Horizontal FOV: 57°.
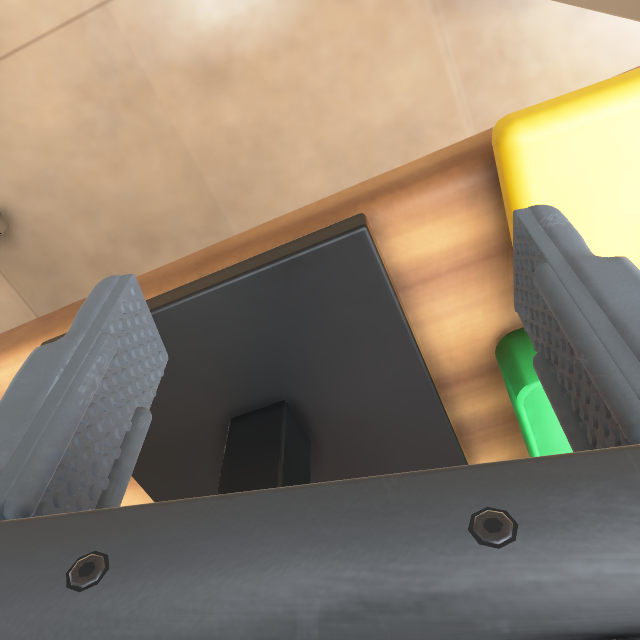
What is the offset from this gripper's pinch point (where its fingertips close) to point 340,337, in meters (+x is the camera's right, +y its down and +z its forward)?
(0.007, 0.016, 0.101)

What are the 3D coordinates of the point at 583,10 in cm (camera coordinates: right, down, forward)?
(40.1, -47.1, 89.5)

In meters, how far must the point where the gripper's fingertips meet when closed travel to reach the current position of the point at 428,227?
0.104

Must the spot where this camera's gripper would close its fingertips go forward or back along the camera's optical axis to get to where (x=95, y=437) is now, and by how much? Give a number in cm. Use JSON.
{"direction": "back", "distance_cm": 3.4}

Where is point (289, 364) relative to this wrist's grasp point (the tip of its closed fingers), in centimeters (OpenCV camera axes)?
(-1.5, 2.8, 10.8)

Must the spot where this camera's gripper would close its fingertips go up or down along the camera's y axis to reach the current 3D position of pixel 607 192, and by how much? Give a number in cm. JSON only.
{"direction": "up", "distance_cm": 3.8}

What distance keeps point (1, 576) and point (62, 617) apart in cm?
1.1

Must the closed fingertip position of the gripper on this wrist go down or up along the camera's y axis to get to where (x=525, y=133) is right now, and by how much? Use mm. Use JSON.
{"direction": "up", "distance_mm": 56}

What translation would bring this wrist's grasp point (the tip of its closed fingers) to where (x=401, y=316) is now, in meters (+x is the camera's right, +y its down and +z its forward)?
(0.033, 0.007, 0.095)

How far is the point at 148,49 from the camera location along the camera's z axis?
920 mm

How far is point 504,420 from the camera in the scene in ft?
0.986

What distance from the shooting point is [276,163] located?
3.343 ft

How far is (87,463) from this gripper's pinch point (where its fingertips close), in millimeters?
71

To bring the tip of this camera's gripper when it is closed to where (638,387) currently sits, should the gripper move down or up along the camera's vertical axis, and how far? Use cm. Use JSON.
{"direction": "down", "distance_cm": 1.8}

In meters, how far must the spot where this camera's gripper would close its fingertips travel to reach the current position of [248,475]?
0.116

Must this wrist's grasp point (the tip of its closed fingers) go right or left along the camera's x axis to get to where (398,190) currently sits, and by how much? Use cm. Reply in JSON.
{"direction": "right", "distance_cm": 3.0}

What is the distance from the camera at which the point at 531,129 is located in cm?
20.1

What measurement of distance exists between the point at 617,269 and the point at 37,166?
1090 millimetres

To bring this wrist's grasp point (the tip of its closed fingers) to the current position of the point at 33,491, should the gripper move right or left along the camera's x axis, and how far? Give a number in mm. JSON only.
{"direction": "left", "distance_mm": 47}

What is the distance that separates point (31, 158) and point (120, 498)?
41.26 inches
